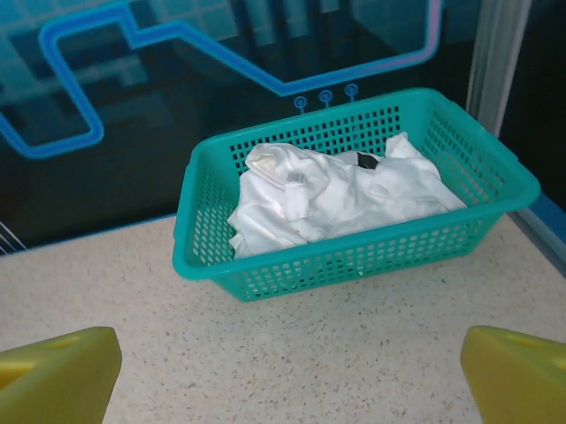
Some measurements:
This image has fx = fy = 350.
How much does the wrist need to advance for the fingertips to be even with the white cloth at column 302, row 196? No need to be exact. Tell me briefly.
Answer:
32 cm more.
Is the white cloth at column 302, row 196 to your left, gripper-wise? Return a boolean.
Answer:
False
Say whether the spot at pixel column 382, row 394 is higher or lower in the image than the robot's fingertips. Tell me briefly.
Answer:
The spot at pixel column 382, row 394 is lower in the image.
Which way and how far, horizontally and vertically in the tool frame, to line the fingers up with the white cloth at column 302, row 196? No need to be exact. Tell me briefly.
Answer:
Move the gripper 2 cm right and 9 cm down.
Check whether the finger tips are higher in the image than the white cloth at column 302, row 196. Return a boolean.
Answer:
False.
